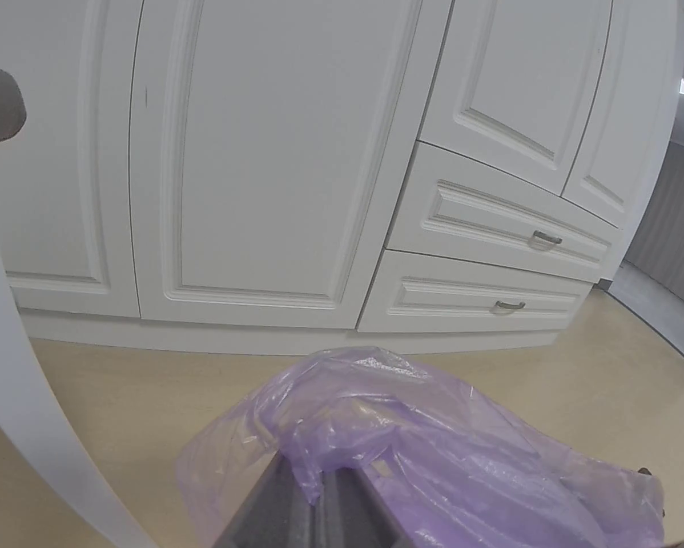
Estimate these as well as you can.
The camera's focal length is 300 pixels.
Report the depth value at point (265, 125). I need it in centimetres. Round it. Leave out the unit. 36
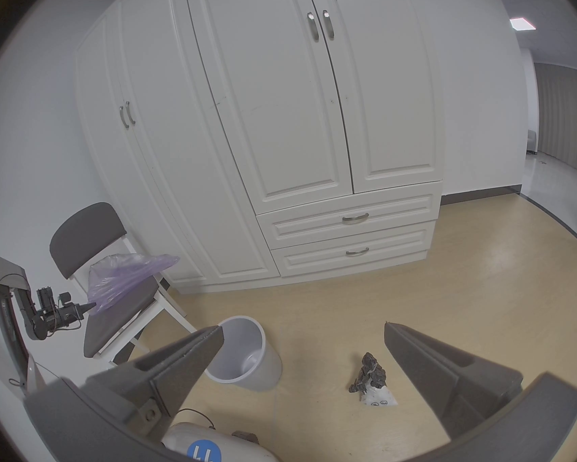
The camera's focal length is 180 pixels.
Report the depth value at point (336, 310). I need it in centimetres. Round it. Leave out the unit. 73
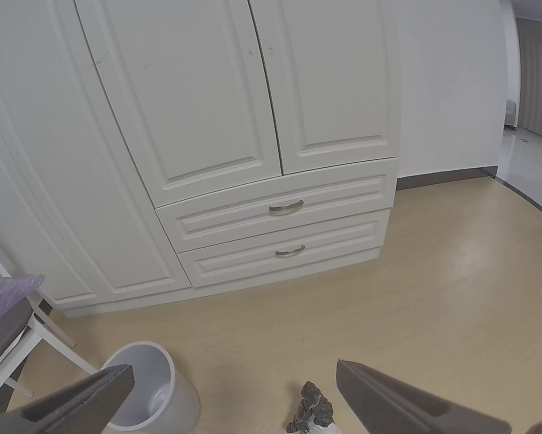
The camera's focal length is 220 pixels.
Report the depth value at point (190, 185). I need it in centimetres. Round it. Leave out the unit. 62
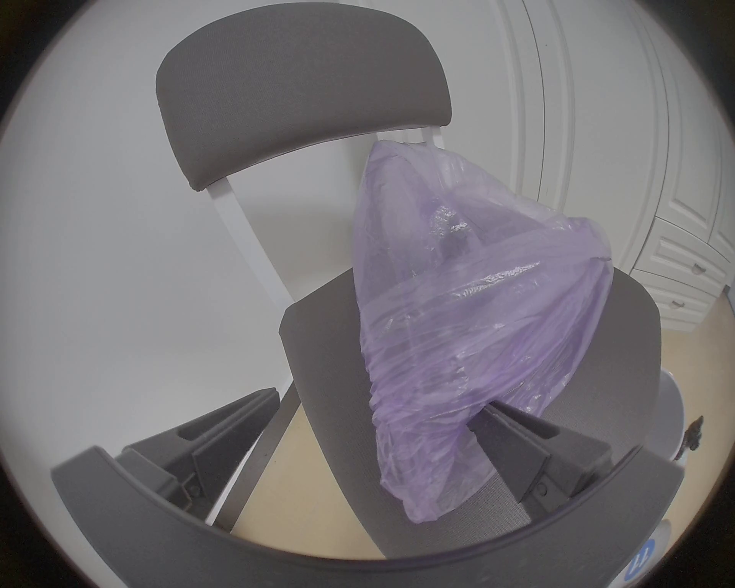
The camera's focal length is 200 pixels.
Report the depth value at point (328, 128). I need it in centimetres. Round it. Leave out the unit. 17
